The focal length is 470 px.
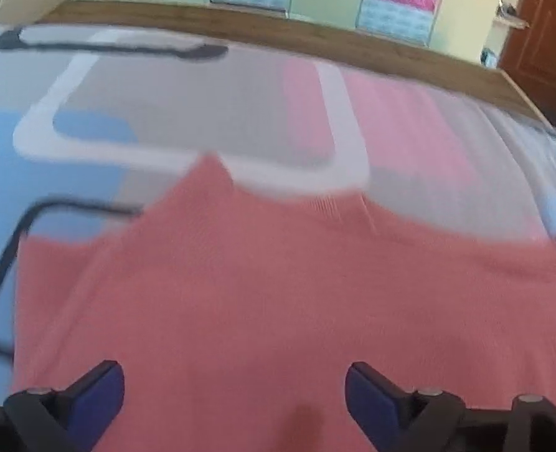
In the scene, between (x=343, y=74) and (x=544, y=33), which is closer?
(x=343, y=74)

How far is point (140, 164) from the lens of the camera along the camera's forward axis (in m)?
0.280

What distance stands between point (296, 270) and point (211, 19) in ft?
5.360

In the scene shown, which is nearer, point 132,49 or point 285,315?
point 285,315

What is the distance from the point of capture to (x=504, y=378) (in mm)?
196

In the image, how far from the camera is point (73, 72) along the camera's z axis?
362 mm

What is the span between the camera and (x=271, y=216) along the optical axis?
0.837 ft

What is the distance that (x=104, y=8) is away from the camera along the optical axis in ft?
5.298

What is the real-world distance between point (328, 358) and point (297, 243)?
7.0 cm

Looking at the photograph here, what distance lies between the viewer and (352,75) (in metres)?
0.445

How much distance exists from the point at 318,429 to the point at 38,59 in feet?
1.292

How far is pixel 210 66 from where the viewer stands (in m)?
0.405

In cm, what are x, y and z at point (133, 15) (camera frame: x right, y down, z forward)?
(-52.8, -80.5, 156.9)

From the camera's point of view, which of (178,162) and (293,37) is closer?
(178,162)

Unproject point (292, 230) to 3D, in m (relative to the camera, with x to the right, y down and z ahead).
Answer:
(0.008, 0.003, 0.250)

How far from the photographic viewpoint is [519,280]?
25.7cm

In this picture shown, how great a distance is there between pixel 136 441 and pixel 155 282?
78 millimetres
